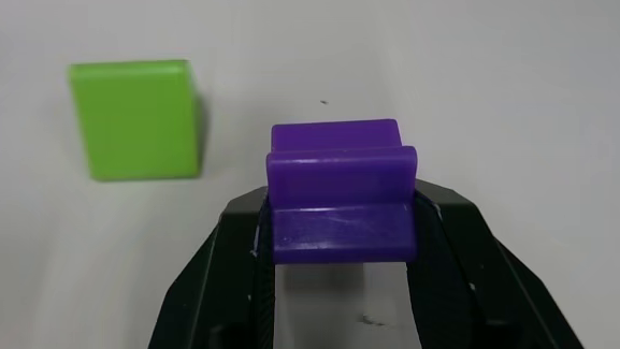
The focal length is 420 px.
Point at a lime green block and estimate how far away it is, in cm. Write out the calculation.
Location: (138, 108)
Edge pixels: (80, 122), (198, 117)
Apparent size = √((198 − 80)² + (122 − 117)²) = 118 px
Actual size ≈ 3.3 cm
Depth = focal length × actual size / apparent size = 420 × 3.3 / 118 = 11.7 cm
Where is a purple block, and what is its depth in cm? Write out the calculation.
Location: (341, 177)
Edge pixels: (269, 192), (413, 190)
Apparent size = √((413 − 269)² + (192 − 190)²) = 144 px
Actual size ≈ 2.9 cm
Depth = focal length × actual size / apparent size = 420 × 2.9 / 144 = 8.5 cm
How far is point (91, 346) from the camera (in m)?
0.103
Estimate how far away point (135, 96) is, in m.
0.117
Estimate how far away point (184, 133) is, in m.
0.126
